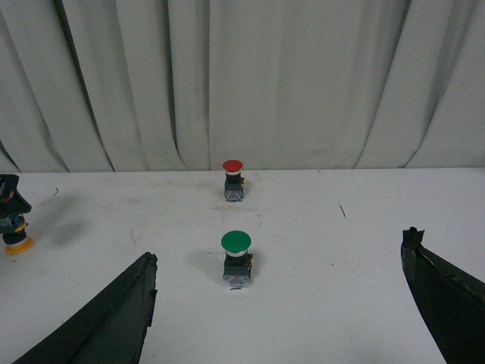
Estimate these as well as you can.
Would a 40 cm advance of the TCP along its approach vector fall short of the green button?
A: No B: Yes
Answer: A
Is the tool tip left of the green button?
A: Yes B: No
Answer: B
